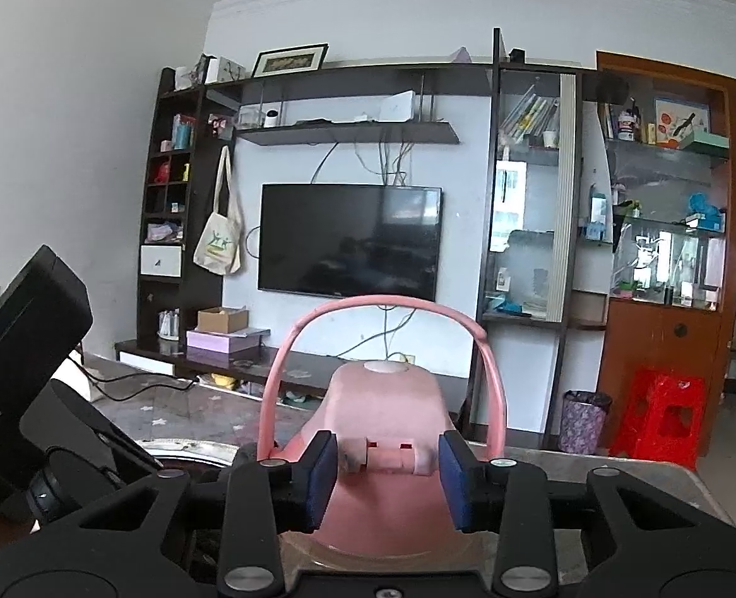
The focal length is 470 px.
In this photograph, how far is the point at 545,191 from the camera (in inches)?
80.03

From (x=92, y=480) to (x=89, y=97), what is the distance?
9.088ft

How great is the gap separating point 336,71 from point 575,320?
175.6 cm

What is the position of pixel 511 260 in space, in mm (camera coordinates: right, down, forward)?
(652, -180, 2085)

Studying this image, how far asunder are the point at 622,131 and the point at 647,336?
1100 millimetres

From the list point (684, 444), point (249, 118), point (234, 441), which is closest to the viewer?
point (234, 441)

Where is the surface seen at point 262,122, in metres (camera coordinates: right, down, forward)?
(-0.637, -1.061, 2.650)

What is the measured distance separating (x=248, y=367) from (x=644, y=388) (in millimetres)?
2053

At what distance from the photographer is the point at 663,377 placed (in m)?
1.827

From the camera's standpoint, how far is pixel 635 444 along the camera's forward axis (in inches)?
74.19

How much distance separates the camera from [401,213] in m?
2.513

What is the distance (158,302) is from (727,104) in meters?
3.650

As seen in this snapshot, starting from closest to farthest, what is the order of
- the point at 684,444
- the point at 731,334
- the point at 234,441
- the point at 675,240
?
1. the point at 234,441
2. the point at 684,444
3. the point at 731,334
4. the point at 675,240

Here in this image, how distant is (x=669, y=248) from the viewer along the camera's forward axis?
7.450 feet

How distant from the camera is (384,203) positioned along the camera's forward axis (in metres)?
2.536

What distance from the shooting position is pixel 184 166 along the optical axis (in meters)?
2.665

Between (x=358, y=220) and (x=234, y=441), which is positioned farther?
(x=358, y=220)

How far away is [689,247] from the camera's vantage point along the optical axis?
2231 millimetres

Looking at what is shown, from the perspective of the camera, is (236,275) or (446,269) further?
(236,275)

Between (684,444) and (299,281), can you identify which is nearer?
(684,444)

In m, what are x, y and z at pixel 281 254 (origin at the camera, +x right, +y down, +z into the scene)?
(-0.509, -0.265, 2.740)

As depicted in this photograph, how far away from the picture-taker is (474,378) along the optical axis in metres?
2.083

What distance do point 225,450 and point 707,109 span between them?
305.5 cm
